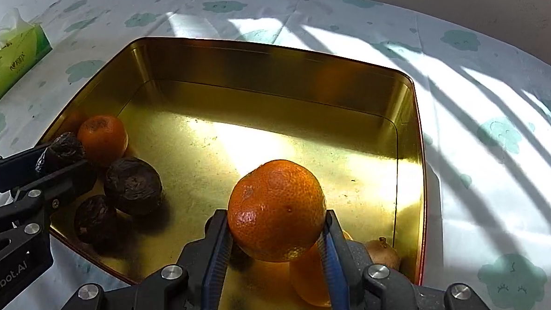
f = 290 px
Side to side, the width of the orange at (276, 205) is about 3.8 centimeters.
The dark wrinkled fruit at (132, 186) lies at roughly 15.6 centimeters from the camera.
